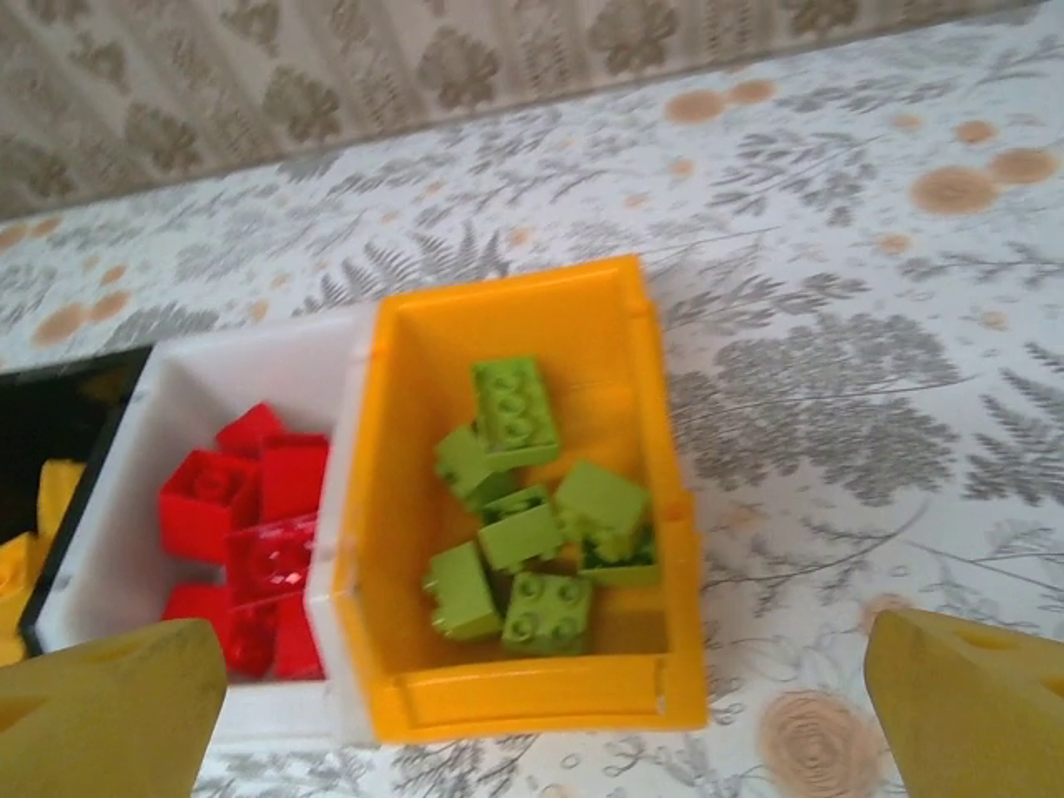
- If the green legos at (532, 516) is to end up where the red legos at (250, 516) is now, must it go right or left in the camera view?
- Left
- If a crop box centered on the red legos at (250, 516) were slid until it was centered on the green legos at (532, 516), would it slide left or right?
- Right
